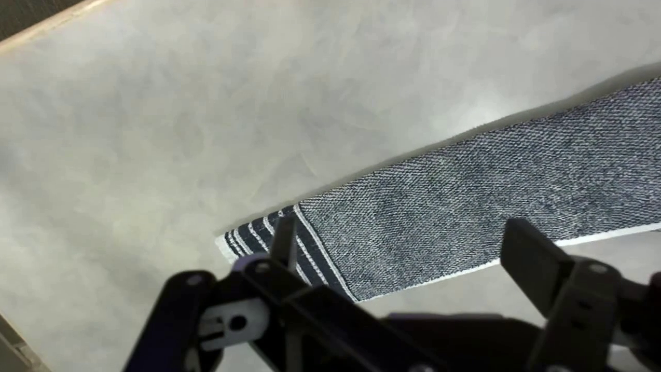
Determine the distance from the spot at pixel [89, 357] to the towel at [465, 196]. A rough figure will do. 57 cm
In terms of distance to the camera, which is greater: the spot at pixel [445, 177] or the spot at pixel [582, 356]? The spot at pixel [445, 177]
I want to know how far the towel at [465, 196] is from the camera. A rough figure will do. 38 cm
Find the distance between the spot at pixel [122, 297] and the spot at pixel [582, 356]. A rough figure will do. 55 cm
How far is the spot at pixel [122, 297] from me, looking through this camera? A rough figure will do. 50 cm
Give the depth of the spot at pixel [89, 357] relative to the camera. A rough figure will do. 56 cm
